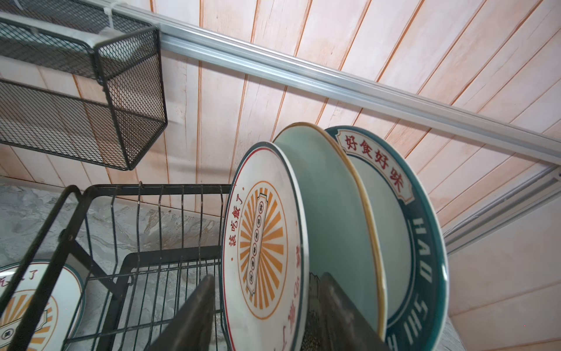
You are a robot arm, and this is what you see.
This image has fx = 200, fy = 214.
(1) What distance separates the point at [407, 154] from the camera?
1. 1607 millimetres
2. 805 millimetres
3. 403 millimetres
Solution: 3
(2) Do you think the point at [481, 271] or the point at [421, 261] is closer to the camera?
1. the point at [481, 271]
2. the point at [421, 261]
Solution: 2
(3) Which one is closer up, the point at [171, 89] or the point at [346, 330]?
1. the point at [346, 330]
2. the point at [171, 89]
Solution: 1
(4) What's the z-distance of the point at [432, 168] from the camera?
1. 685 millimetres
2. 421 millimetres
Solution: 2
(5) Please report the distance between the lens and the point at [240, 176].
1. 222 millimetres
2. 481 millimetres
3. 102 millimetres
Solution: 1
